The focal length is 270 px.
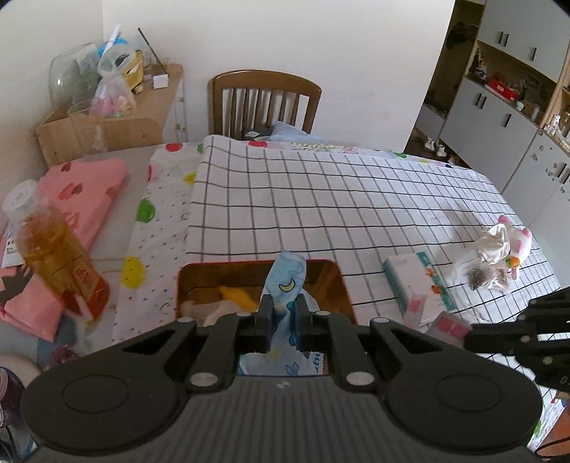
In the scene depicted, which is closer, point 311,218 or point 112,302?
point 112,302

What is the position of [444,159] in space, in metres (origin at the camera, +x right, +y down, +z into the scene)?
(1.733, -0.842, 2.401)

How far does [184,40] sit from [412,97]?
47.47 inches

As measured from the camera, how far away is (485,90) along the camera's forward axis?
1.66 meters

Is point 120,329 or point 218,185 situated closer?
point 120,329

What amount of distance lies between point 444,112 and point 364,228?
2.84 meters

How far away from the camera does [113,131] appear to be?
1.565ft

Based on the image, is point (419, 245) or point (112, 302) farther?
point (419, 245)

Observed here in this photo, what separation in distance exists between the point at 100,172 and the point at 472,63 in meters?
3.10

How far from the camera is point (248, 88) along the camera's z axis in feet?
3.29

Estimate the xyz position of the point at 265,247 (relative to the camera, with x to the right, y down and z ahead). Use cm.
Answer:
(-2.5, 1.4, 39.0)

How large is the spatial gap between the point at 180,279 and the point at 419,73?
1.52m

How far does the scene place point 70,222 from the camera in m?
0.34

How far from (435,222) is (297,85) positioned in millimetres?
796

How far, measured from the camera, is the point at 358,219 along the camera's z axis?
18.09 inches

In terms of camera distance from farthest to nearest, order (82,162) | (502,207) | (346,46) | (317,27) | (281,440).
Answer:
(346,46)
(317,27)
(502,207)
(82,162)
(281,440)

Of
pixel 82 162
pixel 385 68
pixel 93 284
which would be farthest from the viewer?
pixel 385 68

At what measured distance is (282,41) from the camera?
3.005 ft

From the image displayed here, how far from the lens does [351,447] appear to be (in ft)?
0.13

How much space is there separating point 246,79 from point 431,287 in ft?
3.29

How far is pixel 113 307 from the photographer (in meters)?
0.29

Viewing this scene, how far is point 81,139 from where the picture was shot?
0.45 m

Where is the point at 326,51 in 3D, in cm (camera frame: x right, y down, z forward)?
(20.0, -84.0, 97.7)
